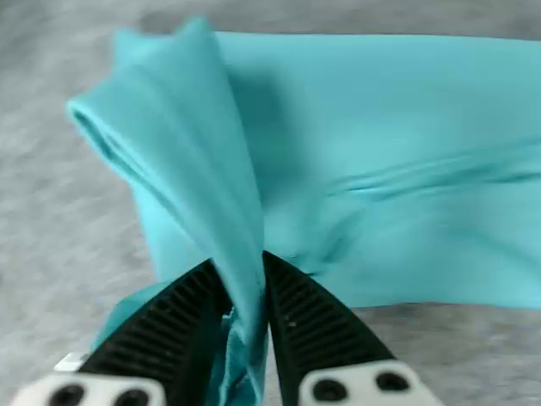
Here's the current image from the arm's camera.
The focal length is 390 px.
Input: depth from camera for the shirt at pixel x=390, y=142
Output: I'd estimate 0.171 meters.
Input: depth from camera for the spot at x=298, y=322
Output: I'd estimate 0.095 meters.
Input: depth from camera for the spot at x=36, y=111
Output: I'd estimate 0.176 meters.
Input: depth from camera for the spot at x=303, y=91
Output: I'd estimate 0.167 meters.
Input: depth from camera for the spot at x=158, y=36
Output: I'd estimate 0.165 meters.
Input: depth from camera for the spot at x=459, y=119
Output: I'd estimate 0.168 meters.
